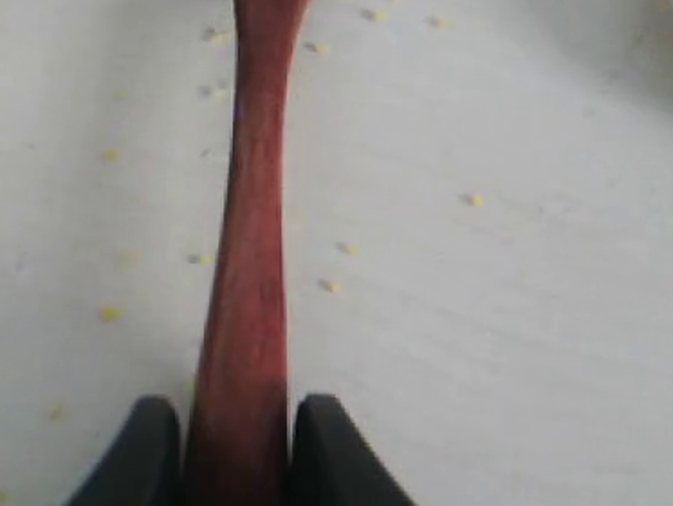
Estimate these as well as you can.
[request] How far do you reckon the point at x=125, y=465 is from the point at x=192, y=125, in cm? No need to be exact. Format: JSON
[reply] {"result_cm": 7}
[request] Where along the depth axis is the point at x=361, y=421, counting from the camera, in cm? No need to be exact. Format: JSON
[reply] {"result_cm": 14}
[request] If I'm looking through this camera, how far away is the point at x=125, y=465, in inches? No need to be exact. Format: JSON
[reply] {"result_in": 4}
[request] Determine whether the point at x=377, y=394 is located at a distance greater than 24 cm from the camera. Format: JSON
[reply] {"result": false}
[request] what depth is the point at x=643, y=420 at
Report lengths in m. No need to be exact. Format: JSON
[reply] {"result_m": 0.14}
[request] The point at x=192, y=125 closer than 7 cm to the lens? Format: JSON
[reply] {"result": false}
